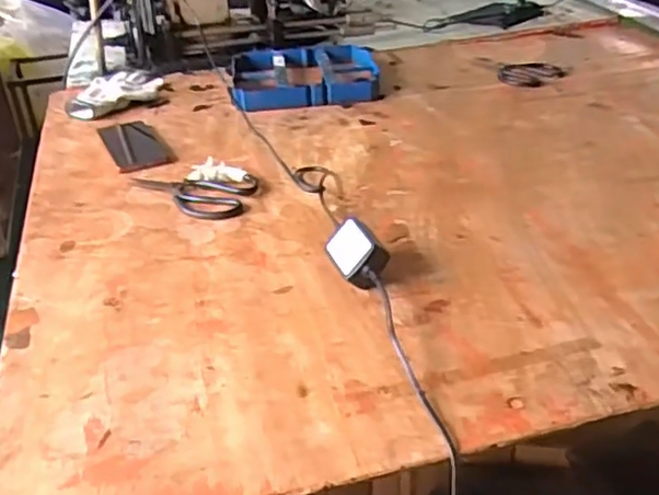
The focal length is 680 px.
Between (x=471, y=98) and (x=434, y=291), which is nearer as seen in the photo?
(x=434, y=291)

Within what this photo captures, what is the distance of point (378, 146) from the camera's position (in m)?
1.001

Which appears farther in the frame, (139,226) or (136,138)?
(136,138)

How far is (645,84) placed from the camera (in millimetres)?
1182

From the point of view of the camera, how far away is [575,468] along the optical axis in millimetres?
717

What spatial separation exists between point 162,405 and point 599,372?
1.231 ft

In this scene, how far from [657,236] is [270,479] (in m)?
0.524

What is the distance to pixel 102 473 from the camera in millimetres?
518

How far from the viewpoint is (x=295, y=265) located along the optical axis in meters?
0.746

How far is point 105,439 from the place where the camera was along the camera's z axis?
0.548 m

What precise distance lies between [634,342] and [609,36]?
1057 millimetres

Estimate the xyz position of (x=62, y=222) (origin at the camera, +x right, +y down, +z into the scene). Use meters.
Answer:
(-0.332, -0.031, 0.848)

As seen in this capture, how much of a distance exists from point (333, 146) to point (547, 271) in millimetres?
415

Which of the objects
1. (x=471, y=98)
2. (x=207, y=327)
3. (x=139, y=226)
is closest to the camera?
(x=207, y=327)

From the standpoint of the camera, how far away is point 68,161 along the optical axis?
1016 mm

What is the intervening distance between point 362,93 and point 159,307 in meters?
0.630

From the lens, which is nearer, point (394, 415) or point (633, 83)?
point (394, 415)

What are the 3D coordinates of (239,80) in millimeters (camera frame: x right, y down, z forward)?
(-165, -305, 1245)

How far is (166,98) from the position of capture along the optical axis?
122.1 cm

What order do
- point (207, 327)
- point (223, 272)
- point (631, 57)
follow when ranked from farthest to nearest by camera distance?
point (631, 57) > point (223, 272) > point (207, 327)

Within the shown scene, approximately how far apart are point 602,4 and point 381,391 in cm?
139.6

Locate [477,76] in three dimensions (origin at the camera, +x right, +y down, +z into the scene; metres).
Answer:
(0.270, -0.312, 1.239)

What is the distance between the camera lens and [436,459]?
1.711 feet
